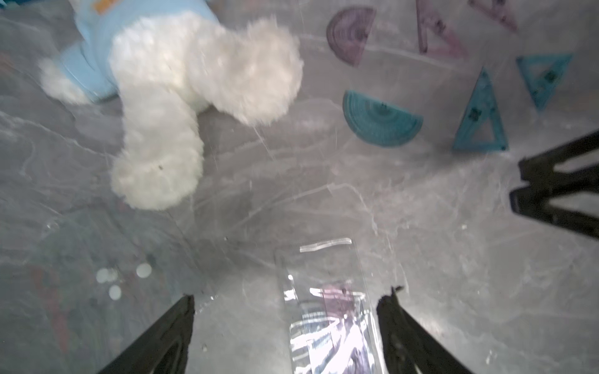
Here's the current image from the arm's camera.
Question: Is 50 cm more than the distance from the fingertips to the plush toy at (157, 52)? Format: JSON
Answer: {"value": true}

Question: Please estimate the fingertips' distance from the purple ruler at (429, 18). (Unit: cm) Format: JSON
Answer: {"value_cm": 40.4}

